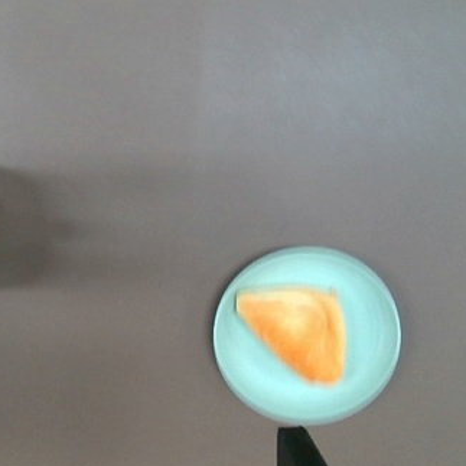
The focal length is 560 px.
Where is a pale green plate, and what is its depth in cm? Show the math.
Location: (270, 388)
Endpoints: (214, 336), (400, 336)
Size in pixels = 400 - 214 = 186 px
True size ≈ 20.0 cm
Distance from the camera = focal length × true size / size in pixels = 560 × 20.0 / 186 = 60.2 cm
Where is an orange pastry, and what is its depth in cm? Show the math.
Location: (299, 321)
Endpoints: (256, 336), (345, 336)
Size in pixels = 345 - 256 = 89 px
True size ≈ 9.6 cm
Distance from the camera = focal length × true size / size in pixels = 560 × 9.6 / 89 = 60.4 cm
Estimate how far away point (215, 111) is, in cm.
59.5
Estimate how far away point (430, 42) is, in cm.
55.3
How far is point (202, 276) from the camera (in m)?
0.632
